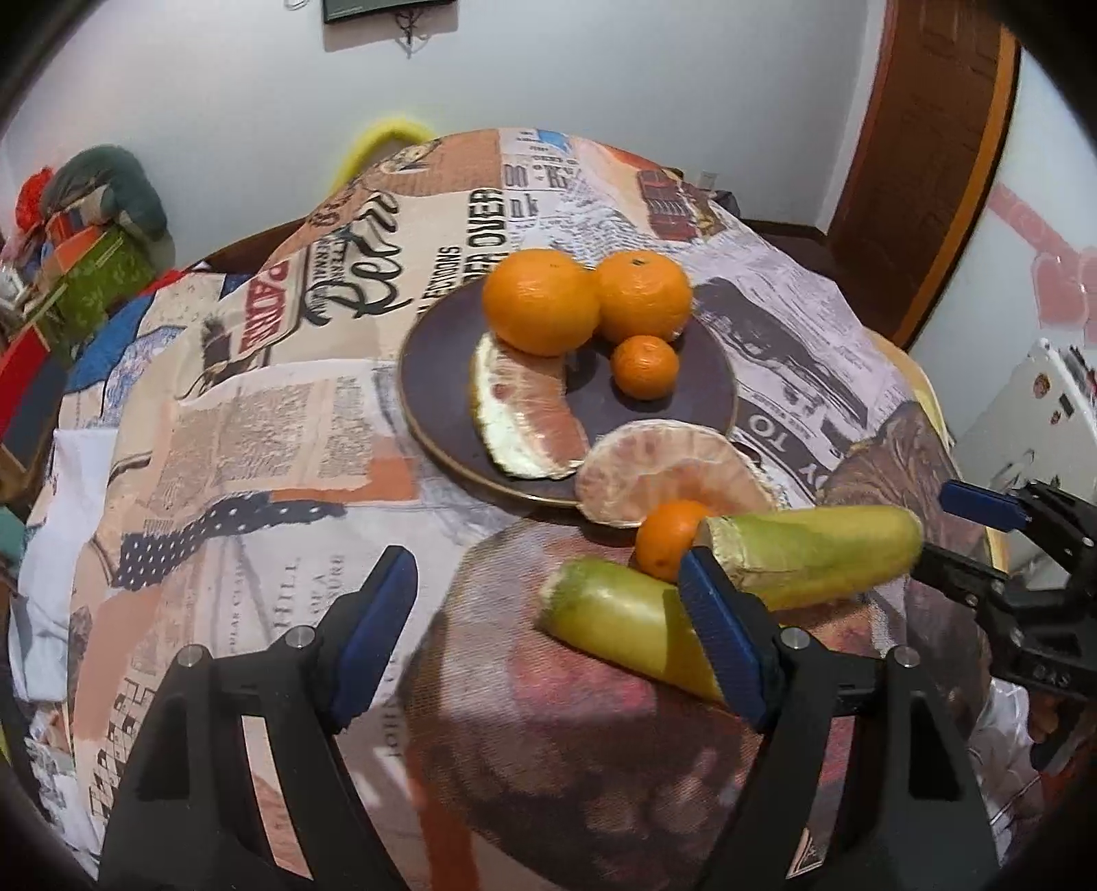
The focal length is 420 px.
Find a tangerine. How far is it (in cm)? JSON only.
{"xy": [539, 295], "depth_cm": 19.6}
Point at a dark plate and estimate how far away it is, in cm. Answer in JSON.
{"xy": [436, 357], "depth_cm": 23.0}
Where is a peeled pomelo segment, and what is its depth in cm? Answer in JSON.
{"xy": [531, 434], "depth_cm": 19.6}
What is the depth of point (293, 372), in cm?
22.3
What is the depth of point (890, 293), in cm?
144.6
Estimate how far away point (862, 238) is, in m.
1.512
